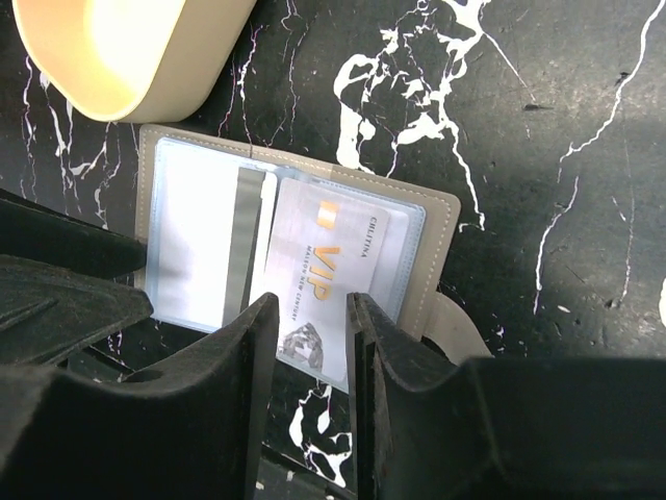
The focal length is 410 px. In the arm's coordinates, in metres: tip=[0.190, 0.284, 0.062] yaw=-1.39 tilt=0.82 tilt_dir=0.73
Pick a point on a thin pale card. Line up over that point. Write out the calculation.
Thin pale card: pixel (327, 239)
Going straight down, the gripper lands at: (352, 278)
Offset right in the image ≈ -0.012 m
Offset up in the image ≈ 0.016 m
Image right, in the arm's axes = (cos(yaw), sin(yaw)) = (cos(-1.39), sin(-1.39)) = (0.180, -0.984)
Image up, in the arm's axes = (-sin(yaw), cos(yaw)) = (0.984, 0.180)
Move = offset right * image right + offset up * image up = -0.012 * (0.180, -0.984) + 0.016 * (0.984, 0.180) = (0.014, 0.015) m
New position = tip + move = (0.190, 0.284) + (0.014, 0.015) = (0.204, 0.299) m
Distance to move = sqrt(0.014^2 + 0.015^2) = 0.021 m
Lined up to begin with (within 0.02 m)? 0.021 >= 0.02, so no
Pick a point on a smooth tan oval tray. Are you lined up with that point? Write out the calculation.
Smooth tan oval tray: pixel (139, 61)
Going straight down, the gripper lands at: (352, 278)
Offset right in the image ≈ -0.127 m
Offset up in the image ≈ 0.101 m
Image right, in the arm's axes = (cos(yaw), sin(yaw)) = (cos(-1.39), sin(-1.39)) = (0.180, -0.984)
Image up, in the arm's axes = (-sin(yaw), cos(yaw)) = (0.984, 0.180)
Move = offset right * image right + offset up * image up = -0.127 * (0.180, -0.984) + 0.101 * (0.984, 0.180) = (0.077, 0.143) m
New position = tip + move = (0.190, 0.284) + (0.077, 0.143) = (0.267, 0.427) m
Distance to move = sqrt(0.077^2 + 0.143^2) = 0.162 m
Lined up (within 0.02 m)? 0.162 >= 0.02, so no
